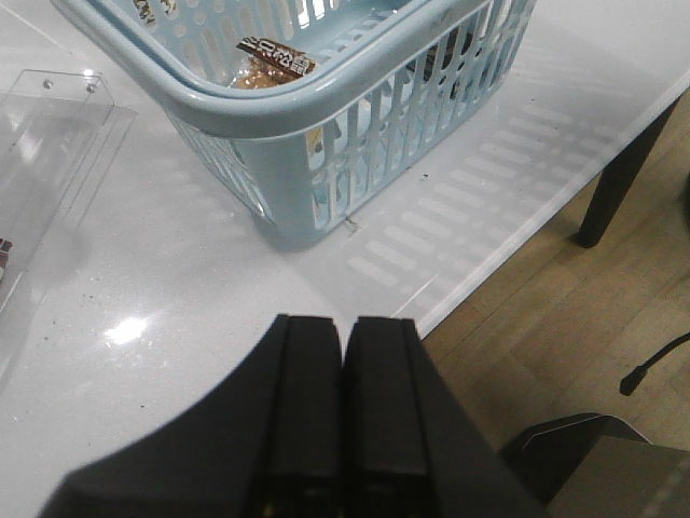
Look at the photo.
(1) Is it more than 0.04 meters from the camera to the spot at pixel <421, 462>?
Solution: Yes.
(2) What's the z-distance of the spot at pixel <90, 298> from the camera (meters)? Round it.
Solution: Approximately 0.40 meters.
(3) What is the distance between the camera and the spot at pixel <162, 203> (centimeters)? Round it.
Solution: Approximately 44 centimeters.
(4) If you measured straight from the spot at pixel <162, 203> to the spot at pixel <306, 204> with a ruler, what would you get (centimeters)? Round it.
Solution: Approximately 16 centimeters.
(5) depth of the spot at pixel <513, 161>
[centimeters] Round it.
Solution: Approximately 44 centimeters.
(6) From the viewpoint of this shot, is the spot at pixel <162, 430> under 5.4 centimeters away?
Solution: No.
